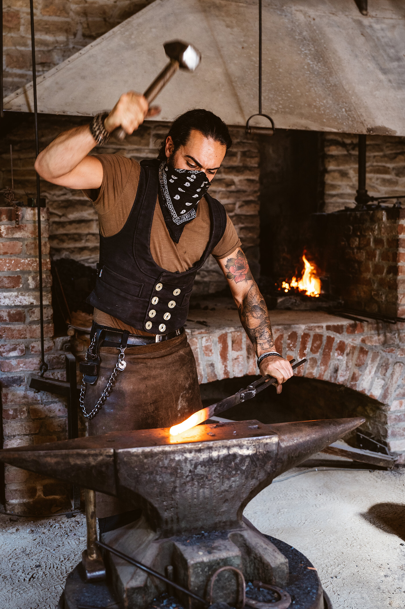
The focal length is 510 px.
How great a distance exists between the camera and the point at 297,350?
118 inches

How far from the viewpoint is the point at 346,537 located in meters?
2.51

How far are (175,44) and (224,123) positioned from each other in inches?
17.7

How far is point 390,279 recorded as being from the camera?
3.14 meters

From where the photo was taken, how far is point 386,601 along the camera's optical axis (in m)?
2.06

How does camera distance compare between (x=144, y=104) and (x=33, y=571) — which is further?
(x=33, y=571)

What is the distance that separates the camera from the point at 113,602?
1.13 metres

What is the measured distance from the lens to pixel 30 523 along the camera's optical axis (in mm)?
2611

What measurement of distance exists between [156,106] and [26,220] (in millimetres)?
1309

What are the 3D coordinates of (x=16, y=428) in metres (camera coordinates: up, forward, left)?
(-0.64, 2.64, 0.95)

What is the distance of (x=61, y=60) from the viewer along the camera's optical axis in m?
3.59

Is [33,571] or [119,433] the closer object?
[119,433]

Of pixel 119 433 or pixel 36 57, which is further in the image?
pixel 36 57

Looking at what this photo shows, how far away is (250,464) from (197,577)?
26 cm

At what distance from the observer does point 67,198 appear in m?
3.63

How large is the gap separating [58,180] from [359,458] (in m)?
2.53

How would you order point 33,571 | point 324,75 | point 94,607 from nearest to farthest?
point 94,607, point 33,571, point 324,75

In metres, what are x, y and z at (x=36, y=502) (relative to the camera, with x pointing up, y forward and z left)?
(-1.04, 2.70, 0.87)

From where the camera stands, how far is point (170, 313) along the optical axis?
182 cm

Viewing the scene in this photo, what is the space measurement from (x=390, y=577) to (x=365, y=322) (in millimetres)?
1388

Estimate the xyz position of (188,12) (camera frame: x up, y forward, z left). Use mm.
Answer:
(1605, 2822, 77)

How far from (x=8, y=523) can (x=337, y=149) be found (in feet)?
10.9

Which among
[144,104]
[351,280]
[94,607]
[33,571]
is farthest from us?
[351,280]
